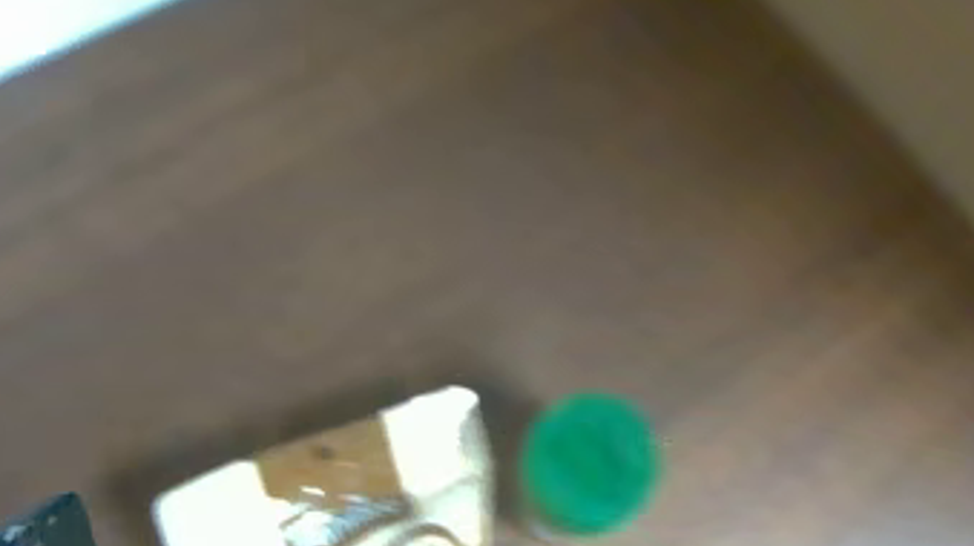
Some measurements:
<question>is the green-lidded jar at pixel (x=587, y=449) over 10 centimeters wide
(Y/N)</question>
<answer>N</answer>
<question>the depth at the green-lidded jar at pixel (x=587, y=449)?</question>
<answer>Roughly 45.3 centimeters</answer>
